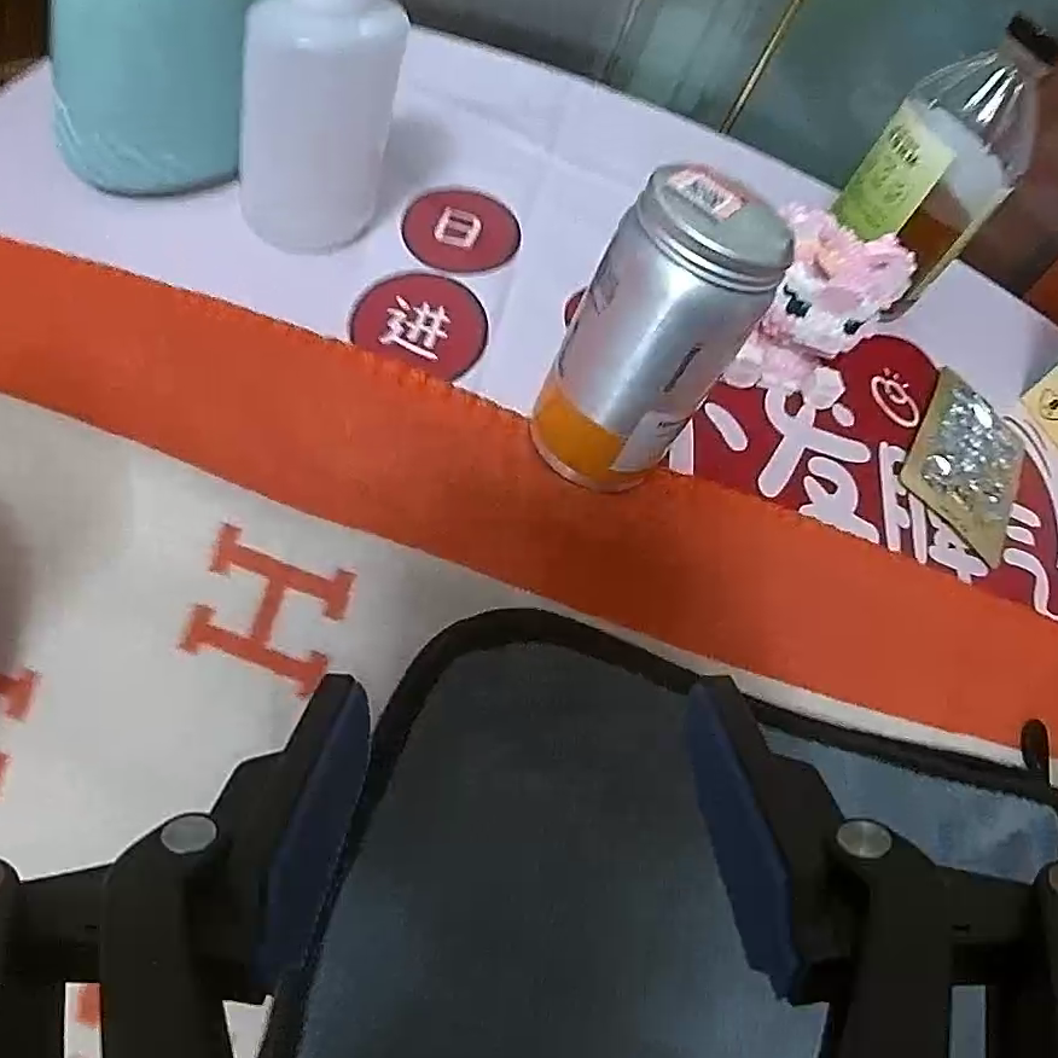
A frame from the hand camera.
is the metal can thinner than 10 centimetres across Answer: Yes.
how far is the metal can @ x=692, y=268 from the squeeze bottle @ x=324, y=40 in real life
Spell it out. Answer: Fifteen centimetres.
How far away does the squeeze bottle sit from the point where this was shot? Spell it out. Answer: Twenty-one centimetres.
